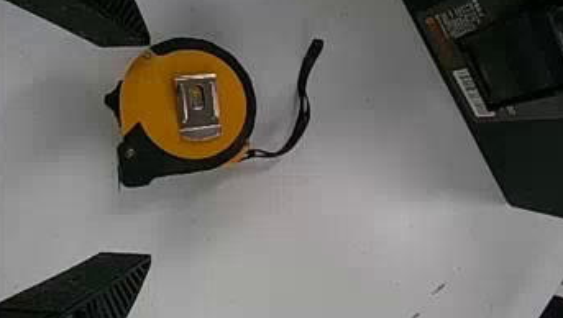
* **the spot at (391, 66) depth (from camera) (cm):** 28.9
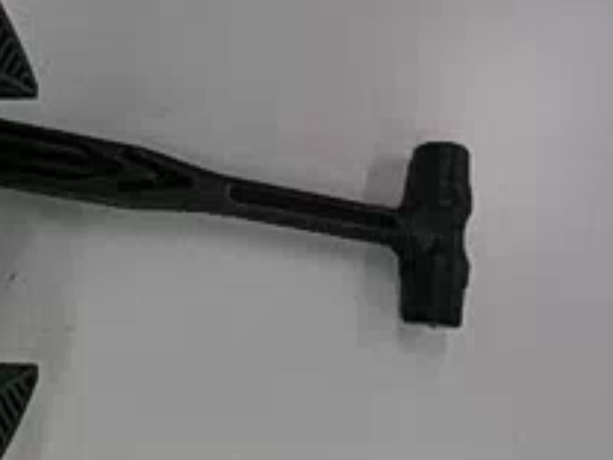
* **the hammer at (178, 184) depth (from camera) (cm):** 20.6
